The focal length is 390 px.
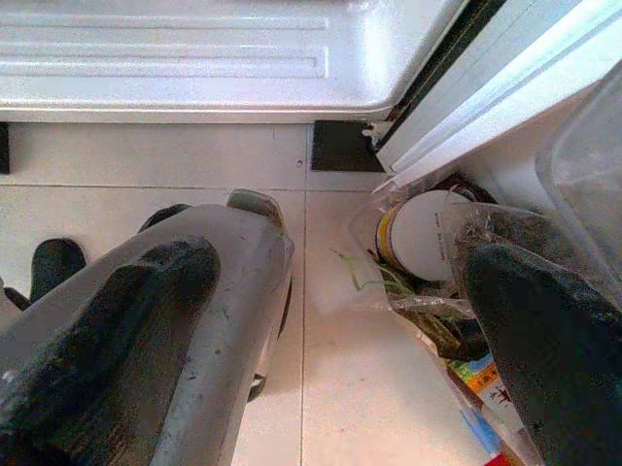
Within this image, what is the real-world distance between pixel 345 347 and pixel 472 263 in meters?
0.528

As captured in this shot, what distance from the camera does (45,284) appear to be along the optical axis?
530 millimetres

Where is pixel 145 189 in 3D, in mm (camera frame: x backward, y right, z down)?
(-575, -241, -55)

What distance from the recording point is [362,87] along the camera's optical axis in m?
0.461

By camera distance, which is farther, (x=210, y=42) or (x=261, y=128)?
(x=261, y=128)

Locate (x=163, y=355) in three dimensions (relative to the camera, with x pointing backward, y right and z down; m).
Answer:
(-0.077, -0.029, 0.025)

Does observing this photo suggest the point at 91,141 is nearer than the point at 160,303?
No

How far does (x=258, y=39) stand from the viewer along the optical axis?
460 mm

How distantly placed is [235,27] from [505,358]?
470mm

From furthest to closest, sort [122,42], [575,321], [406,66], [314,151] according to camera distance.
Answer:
[314,151] → [122,42] → [406,66] → [575,321]

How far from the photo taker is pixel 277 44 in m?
0.465

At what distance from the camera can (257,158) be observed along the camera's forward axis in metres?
0.588

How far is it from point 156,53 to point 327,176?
0.891 ft

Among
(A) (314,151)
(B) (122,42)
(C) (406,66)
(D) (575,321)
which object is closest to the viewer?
(D) (575,321)

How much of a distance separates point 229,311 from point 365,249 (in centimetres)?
47.8

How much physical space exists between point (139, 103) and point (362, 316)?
423mm

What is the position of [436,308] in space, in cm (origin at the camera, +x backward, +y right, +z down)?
(-35.4, 11.3, 7.2)

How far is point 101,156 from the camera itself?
0.569 m

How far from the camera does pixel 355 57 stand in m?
0.454

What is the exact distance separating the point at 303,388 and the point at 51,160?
1.634ft

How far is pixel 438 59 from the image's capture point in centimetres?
27.0

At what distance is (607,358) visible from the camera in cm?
6.0
